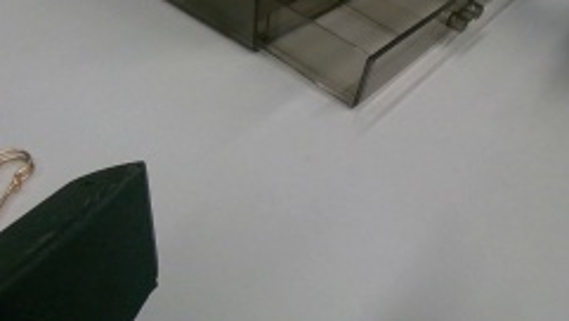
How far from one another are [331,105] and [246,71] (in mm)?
49

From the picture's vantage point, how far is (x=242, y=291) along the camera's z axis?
0.19m

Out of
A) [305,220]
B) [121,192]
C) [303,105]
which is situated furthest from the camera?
[303,105]

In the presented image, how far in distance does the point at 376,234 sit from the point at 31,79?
17.6 cm

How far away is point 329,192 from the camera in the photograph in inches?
8.85

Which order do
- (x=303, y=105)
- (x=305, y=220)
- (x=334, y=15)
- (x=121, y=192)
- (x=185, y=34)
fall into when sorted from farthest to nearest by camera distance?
1. (x=334, y=15)
2. (x=185, y=34)
3. (x=303, y=105)
4. (x=305, y=220)
5. (x=121, y=192)

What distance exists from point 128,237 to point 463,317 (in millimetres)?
147

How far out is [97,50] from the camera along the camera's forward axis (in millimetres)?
275

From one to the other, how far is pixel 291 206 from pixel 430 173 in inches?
2.80

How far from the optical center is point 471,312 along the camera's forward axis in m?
0.19

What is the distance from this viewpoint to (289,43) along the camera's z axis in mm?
274

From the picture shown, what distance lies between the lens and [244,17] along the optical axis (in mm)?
275

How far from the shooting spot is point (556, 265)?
20.7 cm

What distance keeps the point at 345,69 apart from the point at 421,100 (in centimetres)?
4.9

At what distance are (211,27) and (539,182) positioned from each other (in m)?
0.20

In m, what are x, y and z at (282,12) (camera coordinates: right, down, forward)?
(-0.001, -0.077, 0.266)

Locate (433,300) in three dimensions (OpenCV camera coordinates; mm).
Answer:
(57, 54, 192)

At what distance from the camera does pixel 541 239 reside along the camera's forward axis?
21.7cm

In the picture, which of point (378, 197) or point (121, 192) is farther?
point (378, 197)

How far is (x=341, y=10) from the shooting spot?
32.9 cm

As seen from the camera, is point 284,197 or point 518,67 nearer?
point 284,197

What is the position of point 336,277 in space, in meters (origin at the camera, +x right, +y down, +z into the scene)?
(0.020, 0.045, 0.196)

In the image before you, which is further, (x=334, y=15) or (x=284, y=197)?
(x=334, y=15)
